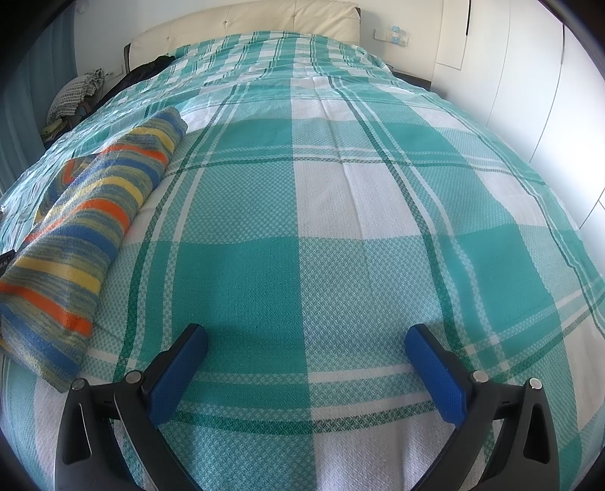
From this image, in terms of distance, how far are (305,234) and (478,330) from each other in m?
0.103

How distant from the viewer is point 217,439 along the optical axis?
0.067m

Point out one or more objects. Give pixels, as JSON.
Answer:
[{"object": "cream headboard", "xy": [246, 22]}]

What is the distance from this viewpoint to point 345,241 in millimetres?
120

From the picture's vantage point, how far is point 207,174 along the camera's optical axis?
153mm

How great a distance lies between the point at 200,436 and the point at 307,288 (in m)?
0.081

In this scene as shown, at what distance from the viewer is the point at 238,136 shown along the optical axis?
0.630 ft

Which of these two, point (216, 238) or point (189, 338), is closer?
point (189, 338)

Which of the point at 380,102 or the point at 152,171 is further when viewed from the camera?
the point at 380,102

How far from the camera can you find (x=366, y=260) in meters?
0.114

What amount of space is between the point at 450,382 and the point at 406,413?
26mm

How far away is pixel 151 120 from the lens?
16.5 cm

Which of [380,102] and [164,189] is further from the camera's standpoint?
[380,102]

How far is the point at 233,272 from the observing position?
0.108 meters

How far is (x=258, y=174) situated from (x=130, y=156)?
4.62 inches

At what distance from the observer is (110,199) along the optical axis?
11.4 cm

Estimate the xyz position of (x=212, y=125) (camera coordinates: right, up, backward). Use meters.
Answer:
(-0.103, 0.148, -0.214)

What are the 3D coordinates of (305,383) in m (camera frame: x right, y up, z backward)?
(0.000, -0.048, -0.081)
